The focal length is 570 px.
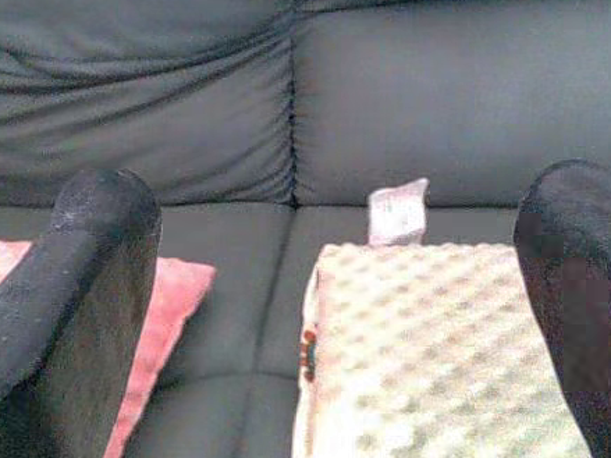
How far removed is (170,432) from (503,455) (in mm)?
199

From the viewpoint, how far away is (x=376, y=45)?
2.125 feet

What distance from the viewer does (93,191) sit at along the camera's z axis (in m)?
0.088

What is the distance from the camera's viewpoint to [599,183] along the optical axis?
9.4cm

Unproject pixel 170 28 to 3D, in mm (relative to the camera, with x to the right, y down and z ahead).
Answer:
(-151, -224, 617)

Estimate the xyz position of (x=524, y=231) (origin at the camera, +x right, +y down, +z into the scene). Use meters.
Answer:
(0.039, 0.000, 0.101)

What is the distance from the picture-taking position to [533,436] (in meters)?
0.271

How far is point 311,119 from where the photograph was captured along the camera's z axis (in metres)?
0.669

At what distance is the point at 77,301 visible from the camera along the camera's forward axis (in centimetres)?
6.7

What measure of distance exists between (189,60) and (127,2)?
0.090 metres

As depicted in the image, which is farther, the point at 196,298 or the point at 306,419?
the point at 196,298

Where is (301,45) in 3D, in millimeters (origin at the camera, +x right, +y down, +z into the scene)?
(-5, -223, 673)

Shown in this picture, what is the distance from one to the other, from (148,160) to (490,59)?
1.323ft

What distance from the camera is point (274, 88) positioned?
66.8 cm

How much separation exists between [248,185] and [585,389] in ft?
1.966

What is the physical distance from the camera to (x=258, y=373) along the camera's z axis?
42.0 centimetres

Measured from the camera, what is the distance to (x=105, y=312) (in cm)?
7.5

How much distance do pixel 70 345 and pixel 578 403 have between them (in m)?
0.068

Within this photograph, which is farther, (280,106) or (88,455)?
(280,106)

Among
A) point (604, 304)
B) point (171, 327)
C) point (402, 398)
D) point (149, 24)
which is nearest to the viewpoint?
point (604, 304)

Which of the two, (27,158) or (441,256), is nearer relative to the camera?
(441,256)

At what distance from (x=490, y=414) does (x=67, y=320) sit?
0.863ft

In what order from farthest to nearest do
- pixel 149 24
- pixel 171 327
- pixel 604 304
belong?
pixel 149 24, pixel 171 327, pixel 604 304
